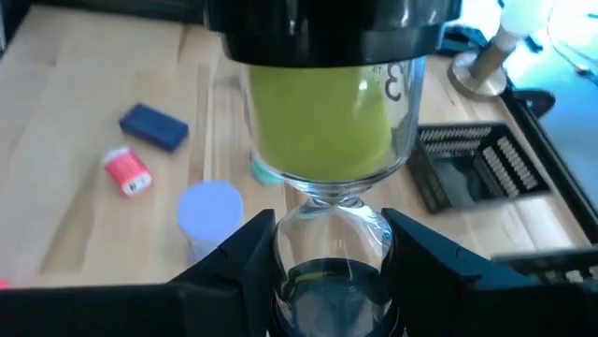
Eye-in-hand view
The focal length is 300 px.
Between point 243,230 and the black-capped hourglass at 325,111, the lens is nearest to the black-capped hourglass at 325,111.
Between point 434,34 and point 405,221, the lens is nearest to point 434,34.
Between point 457,70 and point 324,101, the lens is nearest to point 324,101.
The estimated distance from the black-capped hourglass at 325,111 to point 405,221 is 1.9 inches.
The camera is separated from point 263,246 by 3.1 inches.
The straight-line distance between point 263,246 and point 243,230 is 0.4 inches.
